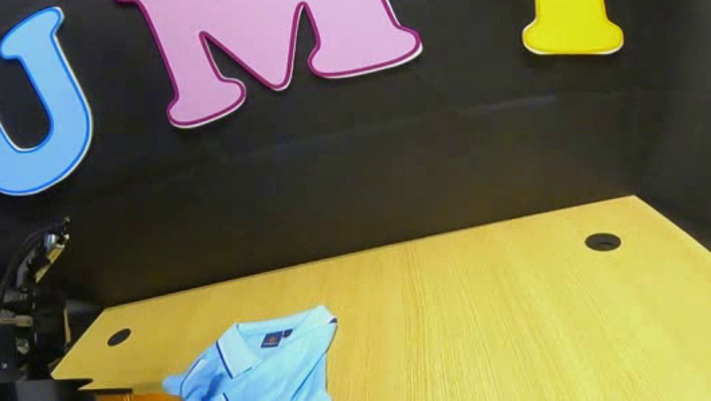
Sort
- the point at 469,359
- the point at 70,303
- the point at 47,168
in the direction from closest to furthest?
the point at 469,359 < the point at 47,168 < the point at 70,303

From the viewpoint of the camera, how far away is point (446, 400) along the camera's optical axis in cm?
34.5

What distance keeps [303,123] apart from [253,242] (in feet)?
0.80

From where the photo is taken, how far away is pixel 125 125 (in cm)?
57.0

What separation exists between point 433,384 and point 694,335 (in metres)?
0.28

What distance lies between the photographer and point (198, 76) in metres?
0.55

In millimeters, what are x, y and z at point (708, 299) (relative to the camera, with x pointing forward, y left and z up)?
(352, -397, -96)

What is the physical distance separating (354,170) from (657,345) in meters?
0.47

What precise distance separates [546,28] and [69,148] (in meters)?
0.72

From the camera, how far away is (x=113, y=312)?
2.517 ft

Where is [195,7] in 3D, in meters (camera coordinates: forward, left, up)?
(0.501, 0.204, 0.305)

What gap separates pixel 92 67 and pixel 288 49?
0.940 feet

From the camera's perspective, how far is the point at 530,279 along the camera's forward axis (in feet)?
1.66

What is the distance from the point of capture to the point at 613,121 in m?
0.59

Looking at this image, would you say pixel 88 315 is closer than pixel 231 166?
No

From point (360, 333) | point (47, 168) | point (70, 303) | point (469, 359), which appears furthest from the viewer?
point (70, 303)

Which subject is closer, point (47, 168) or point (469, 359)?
point (469, 359)

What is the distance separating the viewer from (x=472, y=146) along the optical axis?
2.032ft

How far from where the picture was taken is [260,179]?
636mm

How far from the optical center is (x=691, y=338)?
0.31 m

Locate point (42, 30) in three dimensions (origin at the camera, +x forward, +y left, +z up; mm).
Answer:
(474, 450, 324)

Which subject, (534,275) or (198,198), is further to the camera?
(198,198)

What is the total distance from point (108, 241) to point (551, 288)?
2.315 ft
